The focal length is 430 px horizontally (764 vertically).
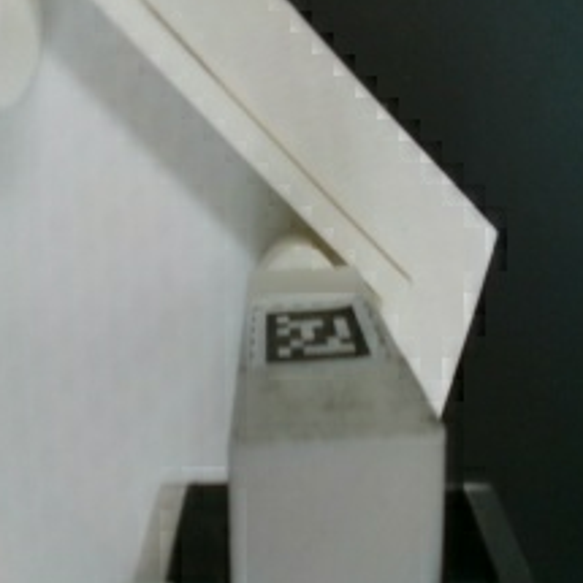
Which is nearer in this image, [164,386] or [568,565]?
[164,386]

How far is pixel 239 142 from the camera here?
12.4 centimetres

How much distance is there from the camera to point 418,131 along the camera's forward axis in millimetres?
157

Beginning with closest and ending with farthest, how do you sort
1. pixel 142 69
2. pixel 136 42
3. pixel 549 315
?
pixel 136 42 < pixel 142 69 < pixel 549 315

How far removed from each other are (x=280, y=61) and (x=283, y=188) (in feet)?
0.07

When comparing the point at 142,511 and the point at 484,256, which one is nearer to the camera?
the point at 484,256

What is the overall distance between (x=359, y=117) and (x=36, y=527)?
0.14 meters

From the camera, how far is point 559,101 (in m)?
0.16

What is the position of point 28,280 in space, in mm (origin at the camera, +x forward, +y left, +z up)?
(148, 90, 2)

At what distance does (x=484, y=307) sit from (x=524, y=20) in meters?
0.06

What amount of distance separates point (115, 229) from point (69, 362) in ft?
0.10

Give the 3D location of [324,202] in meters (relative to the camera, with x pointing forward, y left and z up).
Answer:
(0.128, -0.010, 0.015)

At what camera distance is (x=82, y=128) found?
146mm

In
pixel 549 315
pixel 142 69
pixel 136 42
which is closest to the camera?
pixel 136 42

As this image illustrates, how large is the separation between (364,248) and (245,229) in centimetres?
4.5

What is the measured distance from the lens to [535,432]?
0.556ft

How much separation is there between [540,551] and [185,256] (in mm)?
155

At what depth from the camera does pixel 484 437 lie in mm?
168

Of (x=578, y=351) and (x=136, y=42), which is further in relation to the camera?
(x=578, y=351)

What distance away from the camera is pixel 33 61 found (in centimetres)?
14.1

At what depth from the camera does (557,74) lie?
160 mm

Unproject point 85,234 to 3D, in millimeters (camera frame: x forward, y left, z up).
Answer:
(148, 71, 11)

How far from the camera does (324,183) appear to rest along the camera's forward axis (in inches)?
5.00
